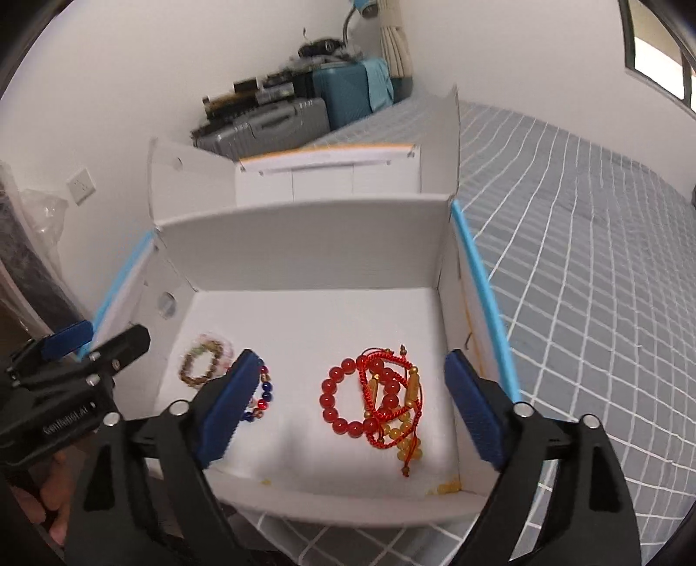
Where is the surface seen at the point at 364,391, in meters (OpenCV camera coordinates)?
(0.008, 0.094, 0.221)

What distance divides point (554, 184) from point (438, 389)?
2.012ft

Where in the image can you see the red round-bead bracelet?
(344, 401)

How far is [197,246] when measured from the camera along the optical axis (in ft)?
0.894

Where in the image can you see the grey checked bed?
(587, 283)

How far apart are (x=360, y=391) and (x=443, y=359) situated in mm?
86

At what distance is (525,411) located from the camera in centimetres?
6.6

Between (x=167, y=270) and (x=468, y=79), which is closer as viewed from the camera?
(x=167, y=270)

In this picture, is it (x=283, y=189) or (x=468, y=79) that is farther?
(x=468, y=79)

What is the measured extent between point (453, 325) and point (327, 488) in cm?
18.1

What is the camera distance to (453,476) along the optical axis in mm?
168

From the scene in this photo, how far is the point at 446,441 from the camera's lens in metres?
0.190

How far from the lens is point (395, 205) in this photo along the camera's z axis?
22.9cm

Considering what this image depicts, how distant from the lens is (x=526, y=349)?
0.233 metres

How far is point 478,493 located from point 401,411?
0.312ft

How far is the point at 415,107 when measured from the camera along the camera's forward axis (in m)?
0.896

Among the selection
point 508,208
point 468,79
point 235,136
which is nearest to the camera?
point 508,208

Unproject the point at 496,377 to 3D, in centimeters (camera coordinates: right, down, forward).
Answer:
(7.5, 5.0, 12.3)

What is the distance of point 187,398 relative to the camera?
0.231m
